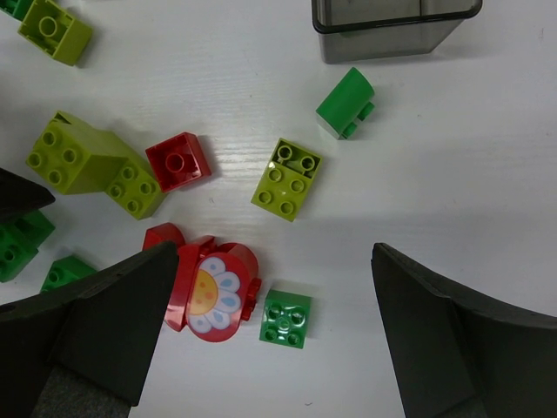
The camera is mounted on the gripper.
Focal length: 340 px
1. Someone meant to say 'the right one' of the small green brick at <287, 309> and the red square, as the camera sees them, but said 'the left one' by mistake. Which did they intend, the red square or the small green brick at <287, 309>?
the small green brick
2. If this photo were rotated 90 degrees clockwise, would the red square end up nearer the top or bottom?
top
